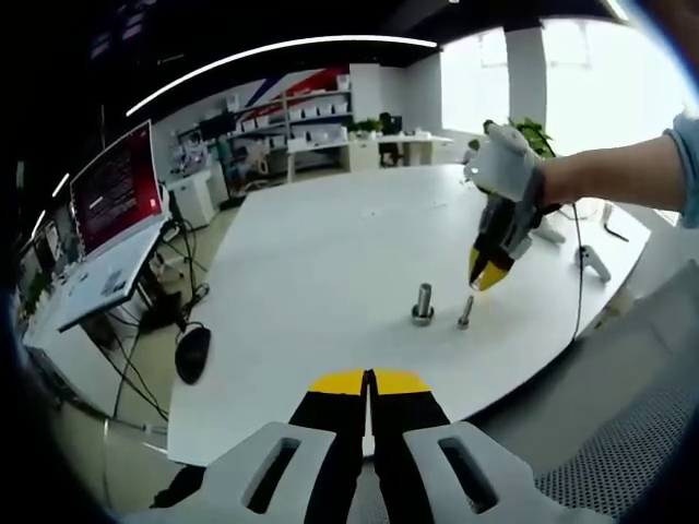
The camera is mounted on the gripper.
Prompt: What's the distance to point [220, 146] from the camera position (m)? Tell me briefly.
Response: Roughly 2.98 m from the viewpoint.

Prompt: What's the distance to point [398, 396] from the camera position (m)? Tell me briefly.
Response: Roughly 0.08 m from the viewpoint.

Prompt: What's the distance to point [187, 142] from the camera position (m)? Tell me briefly.
Response: Roughly 3.57 m from the viewpoint.

Prompt: What's the distance to point [510, 173] from the camera position (m)? Tell me briefly.
Response: Roughly 0.18 m from the viewpoint.

Prompt: What's the distance to point [502, 360] from the camera position (m)? Tell me briefly.
Response: Roughly 0.27 m from the viewpoint.

Prompt: What's the distance to point [276, 82] from the camera position (m)? Tell me briefly.
Response: Roughly 3.99 m from the viewpoint.

Prompt: distance camera point [417, 141]
In m, please. Answer in a sentence.
Response: It's about 3.27 m away.

